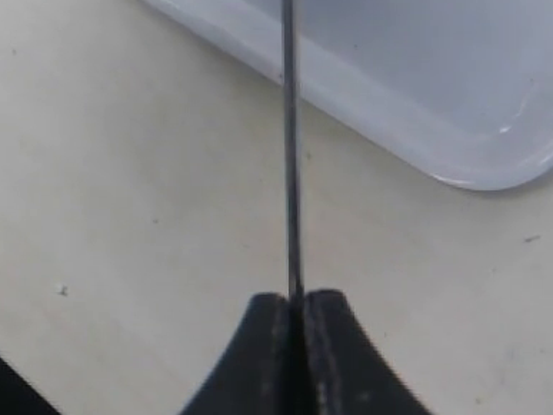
Depth of pixel (359, 160) minus depth of pixel (352, 357)?
A. 25.4 centimeters B. 14.0 centimeters
-> B.
Answer this for the image: pixel (259, 358) closer to the camera than pixel (417, 389)?
A. No B. Yes
-> B.
If I'm looking through this camera, how far away is pixel (166, 179)?
A. 25.0 centimeters B. 43.9 centimeters
-> A.
At what distance from the camera does pixel (136, 246) appear?
A. 41.0 centimeters B. 16.0 centimeters C. 25.6 centimeters D. 10.0 centimeters
-> C.
is pixel (439, 414) closer than 20 centimeters to the camera
A. Yes B. No
-> B.
How much is the distance from pixel (259, 358) to pixel (359, 160)?
A. 6.9 centimeters B. 14.6 centimeters
-> B.
Tell me how far it is between pixel (417, 389) and pixel (352, 357).
A. 104.4 centimeters B. 29.3 centimeters C. 15.5 centimeters D. 55.3 centimeters
-> C.
